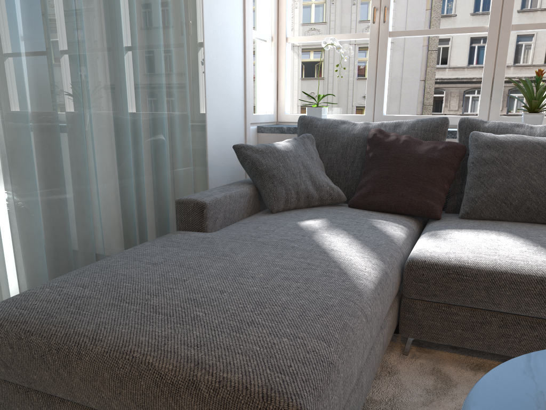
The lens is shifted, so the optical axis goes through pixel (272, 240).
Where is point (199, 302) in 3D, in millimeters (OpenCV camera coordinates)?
(-190, 161, 1219)

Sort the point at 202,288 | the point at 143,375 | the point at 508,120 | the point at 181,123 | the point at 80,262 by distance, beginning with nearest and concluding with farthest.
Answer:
the point at 143,375 → the point at 202,288 → the point at 80,262 → the point at 181,123 → the point at 508,120

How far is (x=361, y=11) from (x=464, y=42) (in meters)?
12.4

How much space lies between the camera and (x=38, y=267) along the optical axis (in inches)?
65.1

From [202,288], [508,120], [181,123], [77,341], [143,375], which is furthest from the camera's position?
[508,120]

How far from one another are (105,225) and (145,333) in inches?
38.3

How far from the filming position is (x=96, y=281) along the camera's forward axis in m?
1.38

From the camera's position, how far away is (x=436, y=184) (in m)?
2.22

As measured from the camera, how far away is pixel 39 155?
5.26ft

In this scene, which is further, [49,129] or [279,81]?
[279,81]

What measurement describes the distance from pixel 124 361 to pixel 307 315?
0.44 m

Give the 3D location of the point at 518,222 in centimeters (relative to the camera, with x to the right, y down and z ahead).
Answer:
(108, -8, 209)

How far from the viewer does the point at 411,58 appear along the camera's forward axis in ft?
178

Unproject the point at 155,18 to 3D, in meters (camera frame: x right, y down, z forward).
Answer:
(-0.51, -0.97, 2.07)

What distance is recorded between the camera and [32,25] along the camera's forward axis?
5.00 ft

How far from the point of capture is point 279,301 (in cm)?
123

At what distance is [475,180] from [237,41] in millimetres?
1545

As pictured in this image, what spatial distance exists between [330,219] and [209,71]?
3.50 ft

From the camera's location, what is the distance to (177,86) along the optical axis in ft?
7.42

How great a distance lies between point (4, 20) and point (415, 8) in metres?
59.6

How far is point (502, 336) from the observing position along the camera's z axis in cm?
161

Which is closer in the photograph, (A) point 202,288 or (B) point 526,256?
(A) point 202,288

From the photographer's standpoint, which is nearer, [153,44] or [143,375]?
[143,375]
